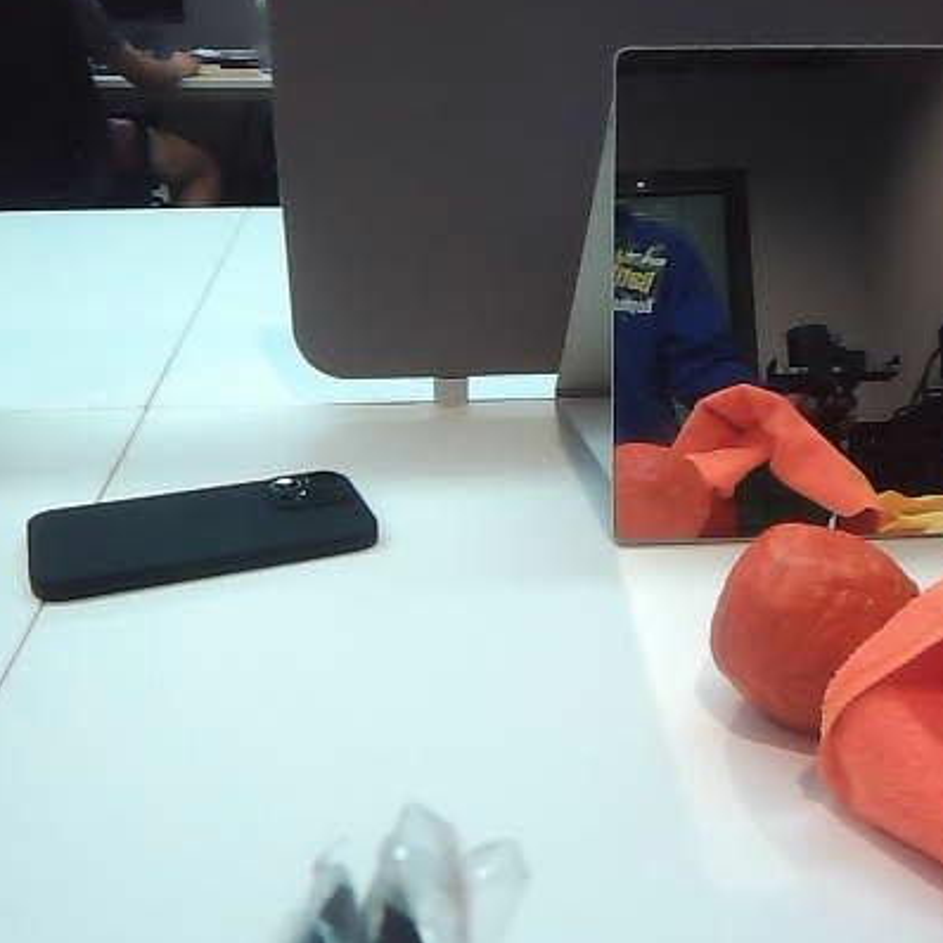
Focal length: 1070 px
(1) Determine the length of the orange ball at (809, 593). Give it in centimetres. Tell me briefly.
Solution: Around 6.9 cm, longest side.
